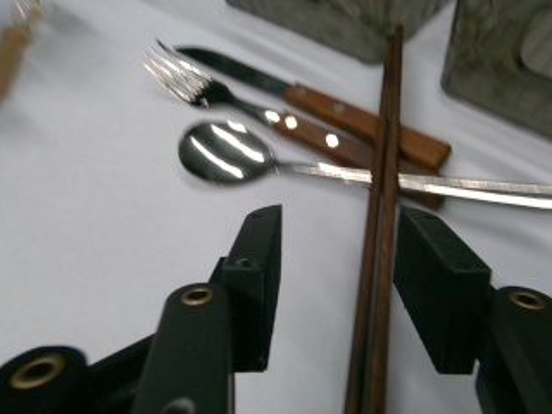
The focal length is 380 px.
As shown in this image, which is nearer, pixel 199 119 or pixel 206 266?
pixel 206 266

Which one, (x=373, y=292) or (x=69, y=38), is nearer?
(x=373, y=292)

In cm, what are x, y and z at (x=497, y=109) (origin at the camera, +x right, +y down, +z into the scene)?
(11.1, -4.9, 17.9)

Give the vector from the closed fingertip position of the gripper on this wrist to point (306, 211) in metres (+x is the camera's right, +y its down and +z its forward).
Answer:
(-0.002, -0.007, 0.069)

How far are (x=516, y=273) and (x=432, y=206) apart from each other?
0.043m

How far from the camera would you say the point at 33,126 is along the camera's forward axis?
0.266 m

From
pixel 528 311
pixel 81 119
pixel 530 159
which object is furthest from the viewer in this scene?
pixel 81 119

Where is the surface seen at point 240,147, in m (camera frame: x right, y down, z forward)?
(-0.018, -0.031, 0.200)

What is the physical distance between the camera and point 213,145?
20.0 centimetres

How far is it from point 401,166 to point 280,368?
4.05 inches

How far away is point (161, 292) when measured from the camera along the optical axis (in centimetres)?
17.7

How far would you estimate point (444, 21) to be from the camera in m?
0.228

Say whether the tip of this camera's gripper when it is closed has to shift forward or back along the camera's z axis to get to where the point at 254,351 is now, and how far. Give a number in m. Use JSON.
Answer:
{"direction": "back", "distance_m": 0.035}

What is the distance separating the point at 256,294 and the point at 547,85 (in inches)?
6.22

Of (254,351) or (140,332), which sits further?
(140,332)

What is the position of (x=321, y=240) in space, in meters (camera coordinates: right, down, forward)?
(0.021, 0.015, 0.171)

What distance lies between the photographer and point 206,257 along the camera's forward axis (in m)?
0.181

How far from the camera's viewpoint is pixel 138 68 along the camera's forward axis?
27.4 centimetres

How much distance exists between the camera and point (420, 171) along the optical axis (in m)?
0.167

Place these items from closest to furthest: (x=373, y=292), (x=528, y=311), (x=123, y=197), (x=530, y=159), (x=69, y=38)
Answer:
(x=528, y=311) < (x=373, y=292) < (x=530, y=159) < (x=123, y=197) < (x=69, y=38)

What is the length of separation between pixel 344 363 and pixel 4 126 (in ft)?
0.911

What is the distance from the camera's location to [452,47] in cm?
17.4

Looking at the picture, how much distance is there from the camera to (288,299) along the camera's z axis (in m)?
0.161

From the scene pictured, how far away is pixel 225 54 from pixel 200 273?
159 millimetres

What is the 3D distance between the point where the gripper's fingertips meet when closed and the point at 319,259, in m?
0.057

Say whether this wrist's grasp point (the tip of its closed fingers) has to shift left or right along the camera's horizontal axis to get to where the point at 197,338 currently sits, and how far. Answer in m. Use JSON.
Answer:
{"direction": "left", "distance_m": 0.029}

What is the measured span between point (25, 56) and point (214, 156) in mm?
230
